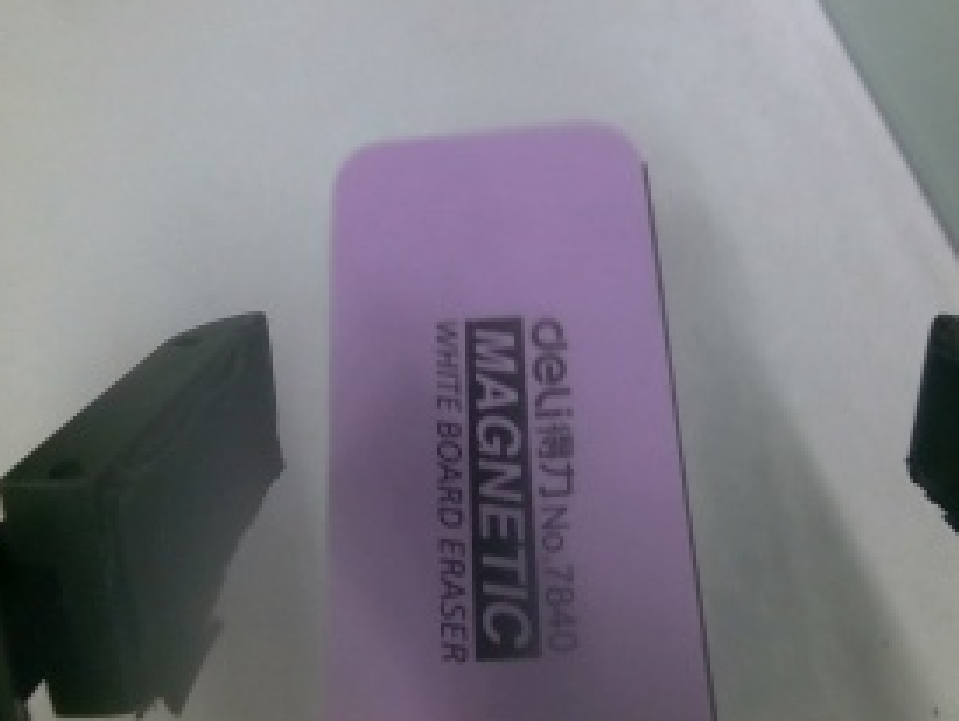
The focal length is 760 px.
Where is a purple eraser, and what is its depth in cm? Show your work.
Pixel: (516, 596)
Opposite edges: (334, 423), (673, 423)
Size in the image = 673 - 334 = 339 px
Real size ≈ 4.8 cm
Distance = focal length × real size / size in the image = 760 × 4.8 / 339 = 10.8 cm
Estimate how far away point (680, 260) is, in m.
0.14
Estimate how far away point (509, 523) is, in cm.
10.2
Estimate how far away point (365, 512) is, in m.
0.10
